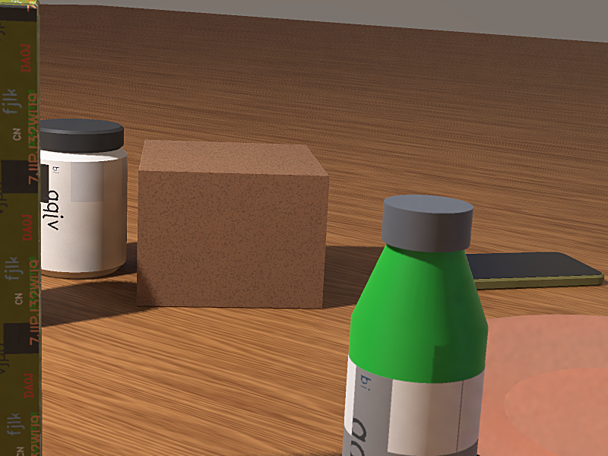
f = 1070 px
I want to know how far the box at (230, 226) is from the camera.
67.0 centimeters.

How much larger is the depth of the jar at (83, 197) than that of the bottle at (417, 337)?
36.9 centimeters.

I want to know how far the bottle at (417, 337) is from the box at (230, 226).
33.8 centimeters.

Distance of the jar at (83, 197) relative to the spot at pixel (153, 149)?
5.9 centimeters.

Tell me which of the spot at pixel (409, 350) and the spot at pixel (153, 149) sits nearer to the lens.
The spot at pixel (409, 350).

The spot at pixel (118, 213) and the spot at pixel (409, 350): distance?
42.4 centimeters.

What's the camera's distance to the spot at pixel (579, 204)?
108.0 centimeters.

